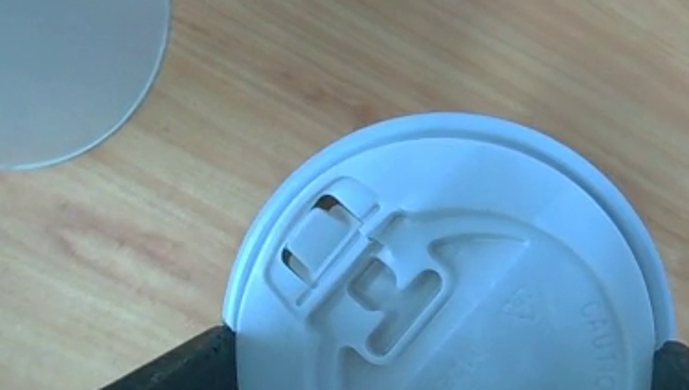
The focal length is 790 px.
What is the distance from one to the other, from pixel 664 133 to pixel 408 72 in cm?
9.0

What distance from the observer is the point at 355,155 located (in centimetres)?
14.4

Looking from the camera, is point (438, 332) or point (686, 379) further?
point (438, 332)

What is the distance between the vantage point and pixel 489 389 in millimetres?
138

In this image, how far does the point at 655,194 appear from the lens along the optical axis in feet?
0.85

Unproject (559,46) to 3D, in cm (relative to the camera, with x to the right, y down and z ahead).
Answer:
(7.4, -5.0, 26.5)

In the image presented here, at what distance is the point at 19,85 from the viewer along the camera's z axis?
8.54 inches

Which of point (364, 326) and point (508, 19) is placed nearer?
point (364, 326)

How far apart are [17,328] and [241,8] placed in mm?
132

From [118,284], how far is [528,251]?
0.593ft

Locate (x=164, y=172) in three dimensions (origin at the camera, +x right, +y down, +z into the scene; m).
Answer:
(-0.059, -0.007, 0.281)

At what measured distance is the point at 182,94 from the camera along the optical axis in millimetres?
281

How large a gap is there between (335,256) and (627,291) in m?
0.05

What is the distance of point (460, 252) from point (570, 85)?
145mm

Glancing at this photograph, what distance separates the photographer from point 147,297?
0.919 feet

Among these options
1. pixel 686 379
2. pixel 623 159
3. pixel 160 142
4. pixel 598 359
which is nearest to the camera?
pixel 686 379

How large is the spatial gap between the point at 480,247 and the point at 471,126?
0.02 meters

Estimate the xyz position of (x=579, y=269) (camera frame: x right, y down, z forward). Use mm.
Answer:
(42, 13, 137)

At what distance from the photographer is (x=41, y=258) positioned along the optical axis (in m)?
0.28

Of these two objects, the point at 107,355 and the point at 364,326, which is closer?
the point at 364,326

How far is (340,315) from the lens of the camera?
0.14 metres

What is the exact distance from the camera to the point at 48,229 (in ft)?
0.94

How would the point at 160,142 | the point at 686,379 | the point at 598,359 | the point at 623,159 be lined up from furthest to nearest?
1. the point at 160,142
2. the point at 623,159
3. the point at 598,359
4. the point at 686,379
